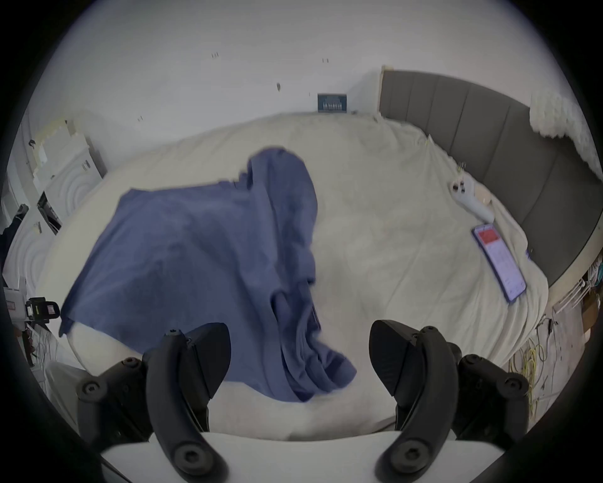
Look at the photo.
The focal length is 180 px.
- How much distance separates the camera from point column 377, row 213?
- around 28.4 cm
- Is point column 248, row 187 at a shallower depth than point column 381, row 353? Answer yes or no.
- no
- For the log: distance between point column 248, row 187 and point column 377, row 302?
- around 29.4 cm
